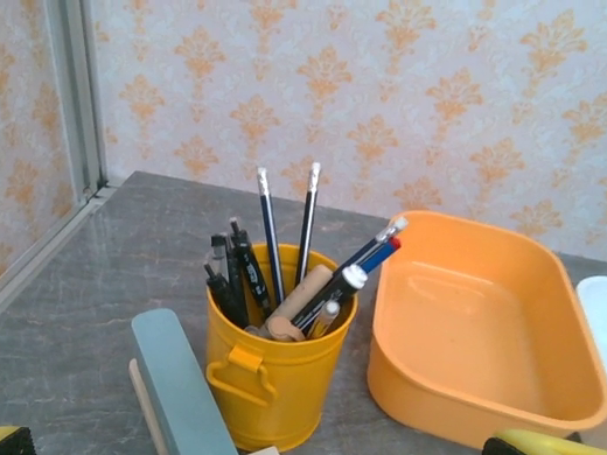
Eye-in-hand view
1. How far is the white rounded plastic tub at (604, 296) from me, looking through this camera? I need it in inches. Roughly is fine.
17
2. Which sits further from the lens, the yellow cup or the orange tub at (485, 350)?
orange tub
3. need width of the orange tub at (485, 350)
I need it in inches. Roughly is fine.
7
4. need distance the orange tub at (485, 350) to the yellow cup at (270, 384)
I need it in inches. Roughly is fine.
10
